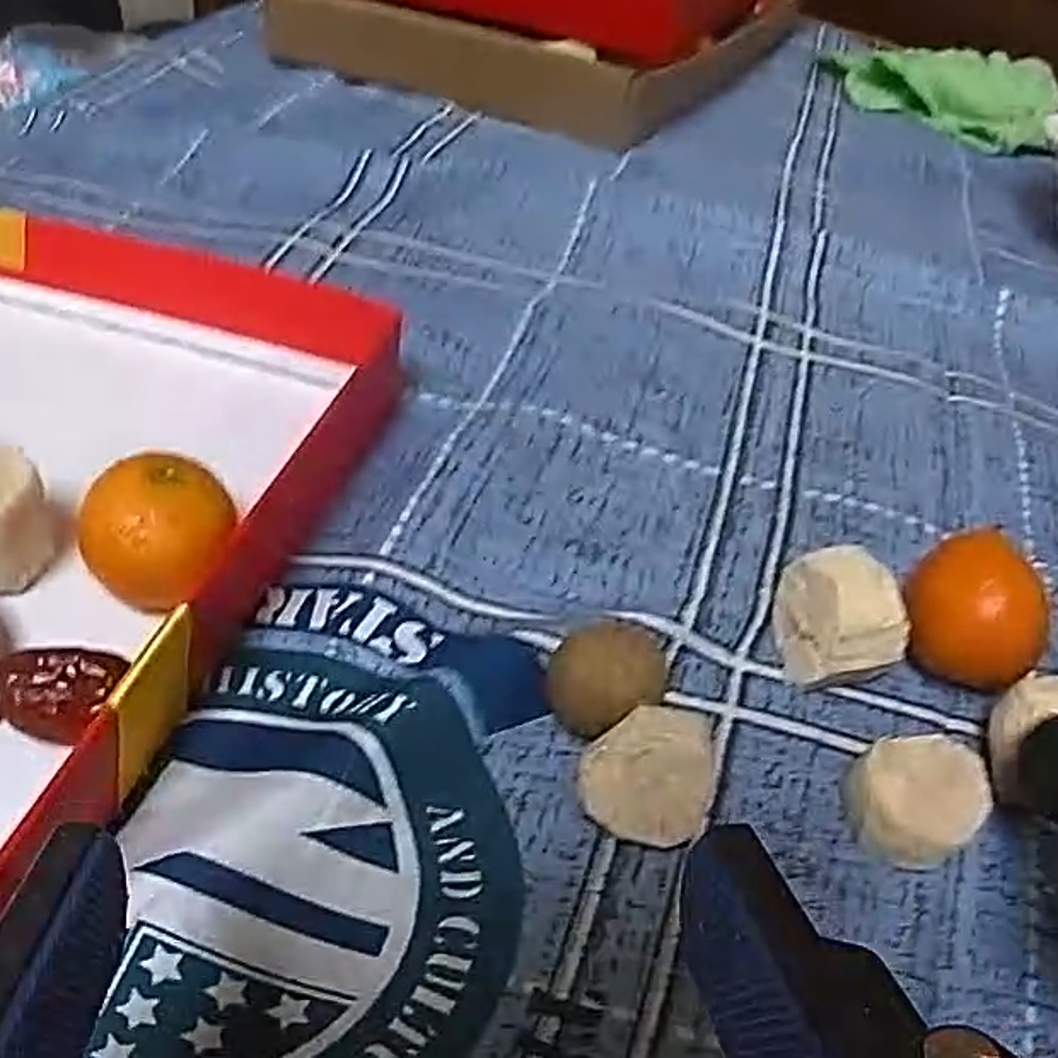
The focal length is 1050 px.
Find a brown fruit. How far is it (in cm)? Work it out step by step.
Pixel: (604, 680)
Opposite edges: (548, 705), (661, 639)
Span in pixels = √((661 − 548)² + (705 − 639)²) = 131 px
Real span ≈ 2.5 cm
Depth = focal length × real span / span in pixels = 1050 × 2.5 / 131 = 20.0 cm
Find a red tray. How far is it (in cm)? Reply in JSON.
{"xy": [190, 292], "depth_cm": 28.2}
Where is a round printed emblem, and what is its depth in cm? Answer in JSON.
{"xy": [309, 905], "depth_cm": 17.3}
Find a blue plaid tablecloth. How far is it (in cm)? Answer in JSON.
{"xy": [802, 318], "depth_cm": 31.9}
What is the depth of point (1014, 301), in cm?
34.0
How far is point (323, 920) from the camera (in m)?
0.17
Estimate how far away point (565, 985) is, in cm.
16.3
